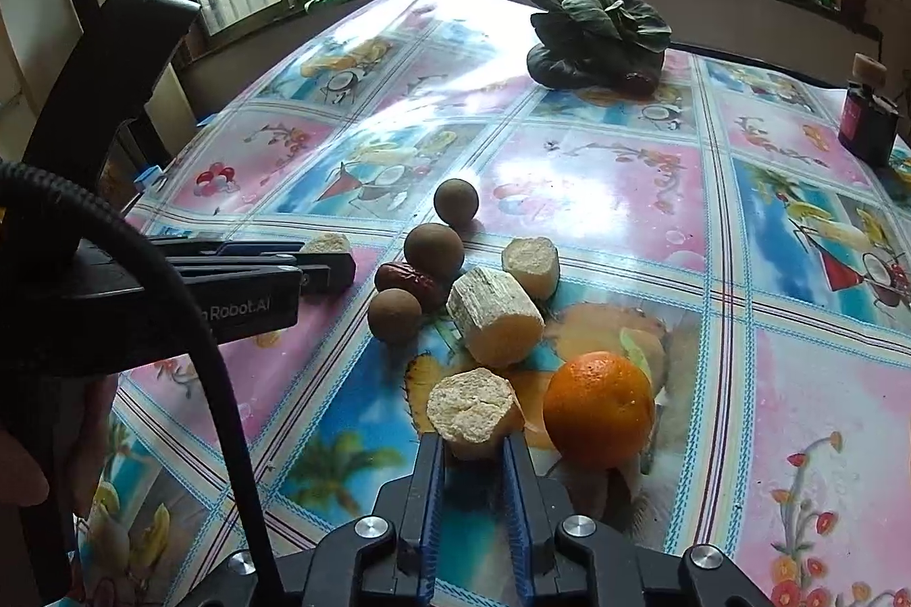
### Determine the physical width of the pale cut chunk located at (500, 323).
2.6 cm.

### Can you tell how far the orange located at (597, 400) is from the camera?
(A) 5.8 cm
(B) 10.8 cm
(B) 10.8 cm

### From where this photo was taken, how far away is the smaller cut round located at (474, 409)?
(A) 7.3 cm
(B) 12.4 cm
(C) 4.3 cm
(B) 12.4 cm

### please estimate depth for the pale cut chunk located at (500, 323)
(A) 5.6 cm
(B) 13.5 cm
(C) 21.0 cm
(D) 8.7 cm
(B) 13.5 cm

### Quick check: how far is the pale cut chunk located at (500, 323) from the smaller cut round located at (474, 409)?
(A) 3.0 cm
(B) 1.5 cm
(A) 3.0 cm

